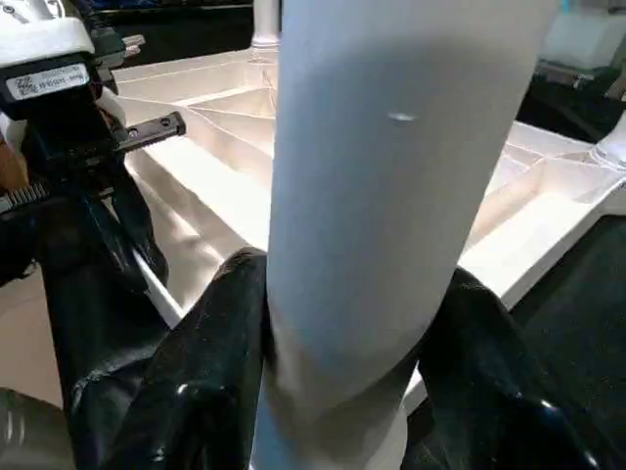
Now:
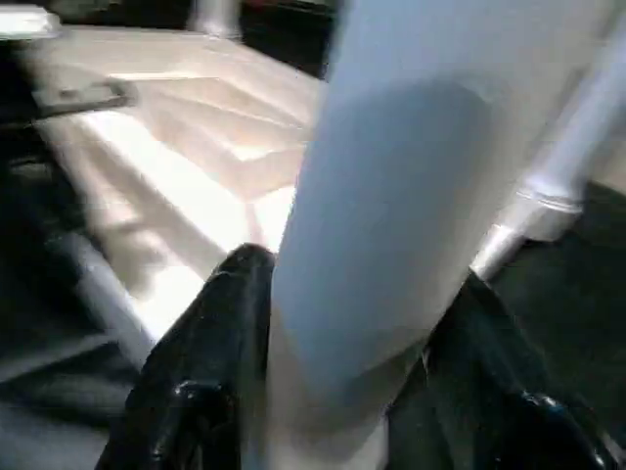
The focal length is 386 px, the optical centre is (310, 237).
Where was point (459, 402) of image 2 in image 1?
on the gripper
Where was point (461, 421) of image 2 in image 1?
on the gripper
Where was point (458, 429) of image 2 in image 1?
on the gripper
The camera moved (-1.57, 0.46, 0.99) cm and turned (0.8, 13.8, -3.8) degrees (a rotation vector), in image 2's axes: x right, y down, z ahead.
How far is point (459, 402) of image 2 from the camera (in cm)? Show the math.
In image 1: it moves with the camera, so can't triangulate
Estimated depth ~ 7.6 cm
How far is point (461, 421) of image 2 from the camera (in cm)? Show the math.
In image 1: it moves with the camera, so can't triangulate
Estimated depth ~ 7.5 cm
